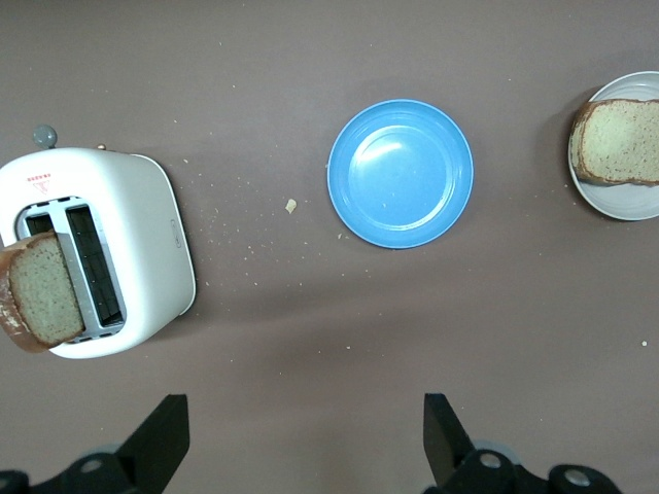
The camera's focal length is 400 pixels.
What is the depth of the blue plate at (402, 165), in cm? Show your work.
True size ≈ 19.8 cm
Edge pixels: (400, 100), (400, 247)
Apparent size = 247 − 100 = 147 px
Distance = focal length × true size ÷ apparent size = 400 × 19.8 ÷ 147 = 53.9 cm
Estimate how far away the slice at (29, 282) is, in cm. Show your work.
True size ≈ 10.1 cm
Edge pixels: (18, 242), (48, 346)
Apparent size = √((48 − 18)² + (346 − 242)²) = 108 px
Distance = focal length × true size ÷ apparent size = 400 × 10.1 ÷ 108 = 37.4 cm
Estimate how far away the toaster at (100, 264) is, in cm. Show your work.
True size ≈ 21.3 cm
Edge pixels: (68, 148), (124, 349)
Apparent size = √((124 − 68)² + (349 − 148)²) = 209 px
Distance = focal length × true size ÷ apparent size = 400 × 21.3 ÷ 209 = 40.8 cm
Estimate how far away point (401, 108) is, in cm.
53.3
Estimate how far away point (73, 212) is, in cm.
41.1
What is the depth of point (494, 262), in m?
0.58
